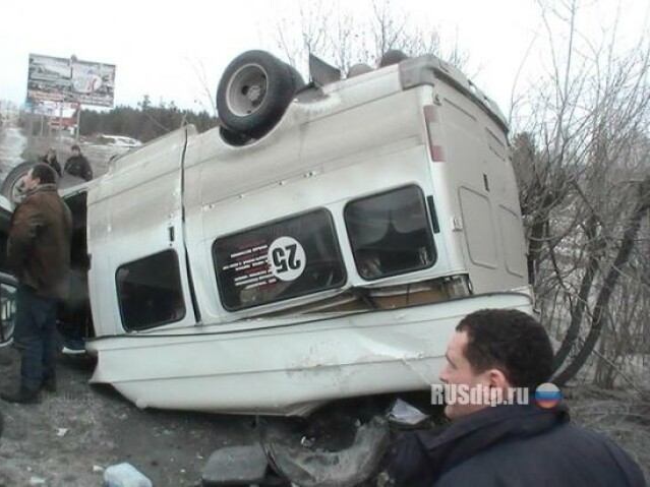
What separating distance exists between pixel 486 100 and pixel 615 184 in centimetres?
264

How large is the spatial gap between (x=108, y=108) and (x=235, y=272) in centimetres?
4002

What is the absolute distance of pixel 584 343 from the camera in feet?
23.6

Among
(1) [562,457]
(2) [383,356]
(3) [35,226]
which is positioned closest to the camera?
(1) [562,457]

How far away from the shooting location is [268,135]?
178 inches

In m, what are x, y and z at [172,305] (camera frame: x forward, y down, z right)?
(4.89, 0.43, -1.07)

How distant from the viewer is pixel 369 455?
12.7 feet

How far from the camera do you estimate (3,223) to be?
5717 millimetres

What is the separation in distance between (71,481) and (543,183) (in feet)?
17.8

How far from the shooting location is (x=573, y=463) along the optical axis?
1446 mm

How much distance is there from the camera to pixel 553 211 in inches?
288

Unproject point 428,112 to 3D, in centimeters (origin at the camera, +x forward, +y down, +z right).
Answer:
(402, -75, 60)

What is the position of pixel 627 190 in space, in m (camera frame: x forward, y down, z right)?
(6.87, -0.52, 2.97)

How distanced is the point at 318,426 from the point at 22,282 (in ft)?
7.54

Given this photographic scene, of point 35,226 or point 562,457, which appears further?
point 35,226

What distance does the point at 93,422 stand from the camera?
15.7 feet

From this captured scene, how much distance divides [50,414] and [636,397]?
201 inches

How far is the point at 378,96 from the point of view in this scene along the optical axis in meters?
4.17

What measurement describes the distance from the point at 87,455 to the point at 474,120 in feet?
10.8

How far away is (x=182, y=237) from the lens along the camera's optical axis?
4.77 metres

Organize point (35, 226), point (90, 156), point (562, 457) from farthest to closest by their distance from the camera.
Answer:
point (90, 156) → point (35, 226) → point (562, 457)

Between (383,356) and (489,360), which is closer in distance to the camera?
(489,360)
